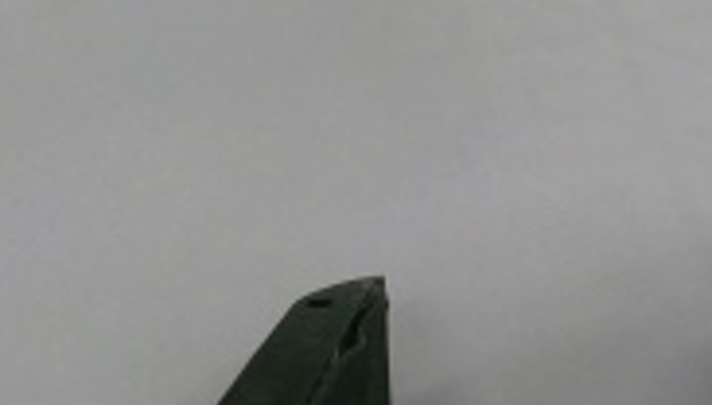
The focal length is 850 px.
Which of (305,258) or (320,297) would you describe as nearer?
(320,297)

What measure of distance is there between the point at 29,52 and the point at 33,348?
0.199 feet

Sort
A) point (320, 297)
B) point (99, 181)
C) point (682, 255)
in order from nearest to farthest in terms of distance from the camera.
point (320, 297) → point (682, 255) → point (99, 181)

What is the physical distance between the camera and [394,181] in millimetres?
134

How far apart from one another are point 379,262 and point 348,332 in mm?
41

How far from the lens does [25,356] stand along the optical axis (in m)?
0.12

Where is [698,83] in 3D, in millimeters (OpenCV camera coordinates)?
(57, -20, 137)

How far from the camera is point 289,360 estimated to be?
80 mm

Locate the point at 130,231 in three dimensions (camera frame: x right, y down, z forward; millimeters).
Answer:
(-33, 5, 136)

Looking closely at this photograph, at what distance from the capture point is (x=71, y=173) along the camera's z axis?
0.14 metres

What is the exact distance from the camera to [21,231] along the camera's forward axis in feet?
0.46

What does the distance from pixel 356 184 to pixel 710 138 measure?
57mm

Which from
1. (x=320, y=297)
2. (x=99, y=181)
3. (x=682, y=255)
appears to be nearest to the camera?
(x=320, y=297)

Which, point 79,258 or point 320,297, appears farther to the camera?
point 79,258

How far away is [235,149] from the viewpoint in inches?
5.61

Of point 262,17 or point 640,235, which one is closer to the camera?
point 640,235

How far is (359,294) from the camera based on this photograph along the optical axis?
3.68 inches

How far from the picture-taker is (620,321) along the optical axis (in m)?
0.11

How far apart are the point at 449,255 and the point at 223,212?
3.6 centimetres

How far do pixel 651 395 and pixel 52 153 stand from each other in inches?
3.99

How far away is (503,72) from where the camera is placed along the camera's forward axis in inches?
5.68

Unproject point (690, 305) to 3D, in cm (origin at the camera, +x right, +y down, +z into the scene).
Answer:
(4.7, 1.4, 11.2)

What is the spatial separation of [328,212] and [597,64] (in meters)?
0.05
